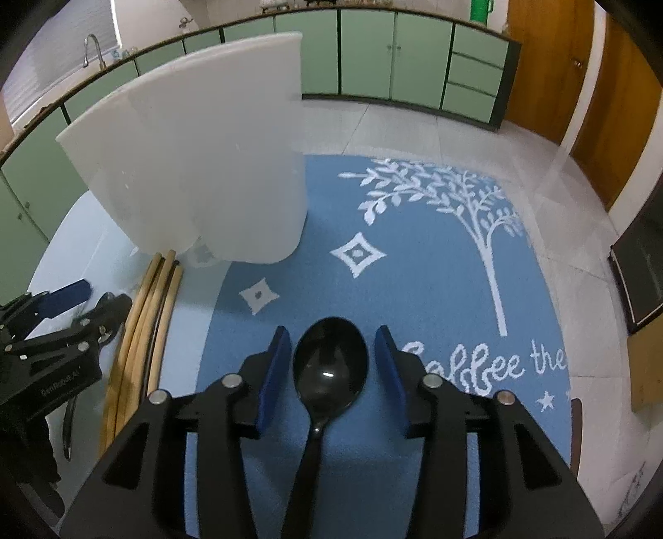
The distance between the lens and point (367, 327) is 13 cm.
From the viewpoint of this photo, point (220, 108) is 7 cm away.
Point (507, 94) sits 107 cm from the camera.
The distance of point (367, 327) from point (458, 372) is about 6 cm.
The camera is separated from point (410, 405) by 7 cm.
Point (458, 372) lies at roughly 11 cm from the camera.
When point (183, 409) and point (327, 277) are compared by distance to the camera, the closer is point (183, 409).
